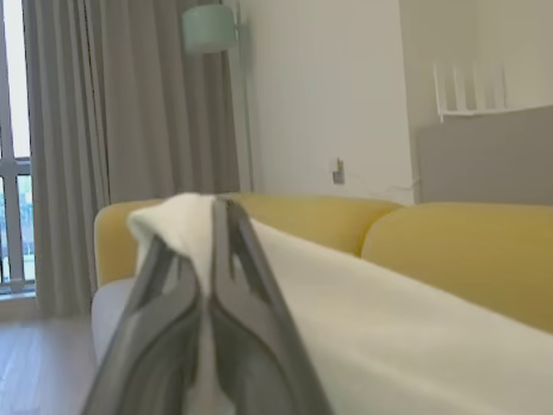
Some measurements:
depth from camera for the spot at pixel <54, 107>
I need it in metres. I'd say 3.197 m.
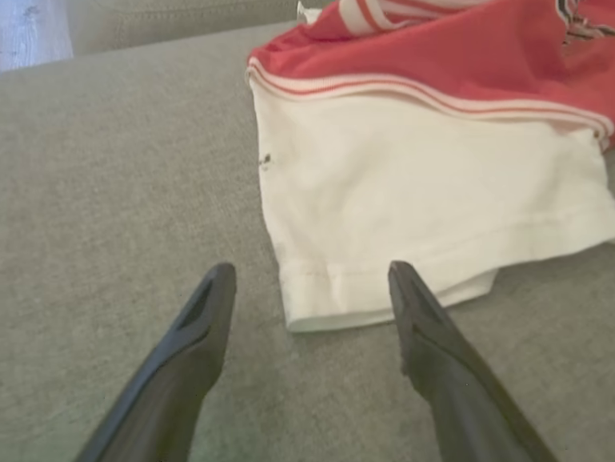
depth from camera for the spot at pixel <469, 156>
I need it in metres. I'd say 0.145 m.
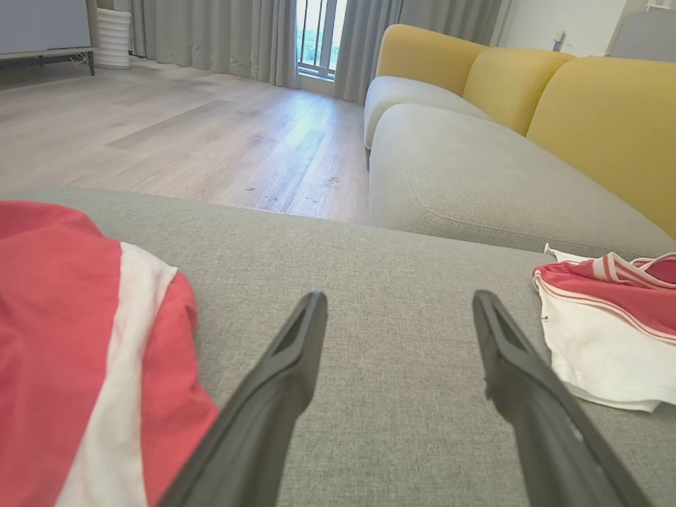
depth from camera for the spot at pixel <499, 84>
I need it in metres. I'd say 1.808 m.
